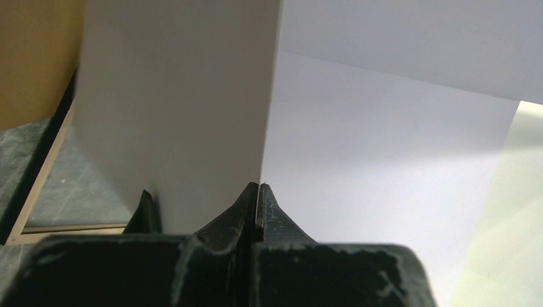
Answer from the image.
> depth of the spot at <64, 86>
417 mm
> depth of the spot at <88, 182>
515 mm
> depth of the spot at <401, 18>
607 mm
